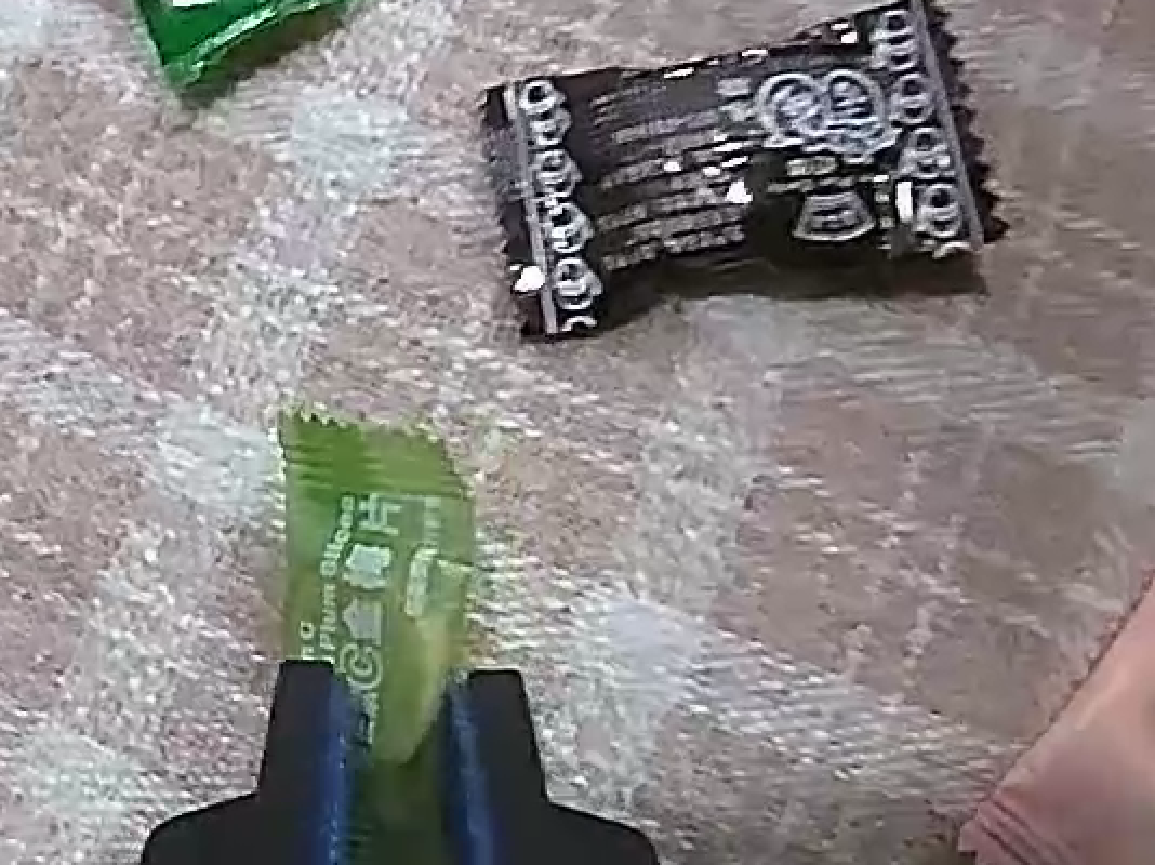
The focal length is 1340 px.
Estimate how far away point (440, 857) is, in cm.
12.1
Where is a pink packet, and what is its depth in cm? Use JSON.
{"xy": [1086, 814], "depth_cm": 11.3}
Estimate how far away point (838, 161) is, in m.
0.125
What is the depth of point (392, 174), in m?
0.142
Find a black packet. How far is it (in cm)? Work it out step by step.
Position in the image: (822, 150)
Endpoints: (712, 57), (760, 274)
Apparent size = √((760 − 712)² + (274 − 57)²) = 222 px
Actual size ≈ 2.2 cm
Distance = focal length × actual size / apparent size = 1340 × 2.2 / 222 = 13.3 cm
